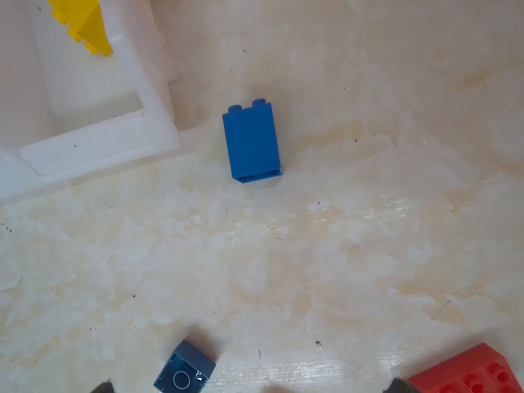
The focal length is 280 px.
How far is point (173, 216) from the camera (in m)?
0.222
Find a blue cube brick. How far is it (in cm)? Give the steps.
Position in the image: (249, 127)
Opposite edges: (227, 144), (276, 137)
Span in pixels = √((276 − 227)² + (144 − 137)²) = 49 px
Physical span ≈ 3.1 cm
Distance = focal length × physical span / span in pixels = 280 × 3.1 / 49 = 17.7 cm
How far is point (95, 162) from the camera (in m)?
0.191
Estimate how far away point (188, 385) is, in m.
0.208
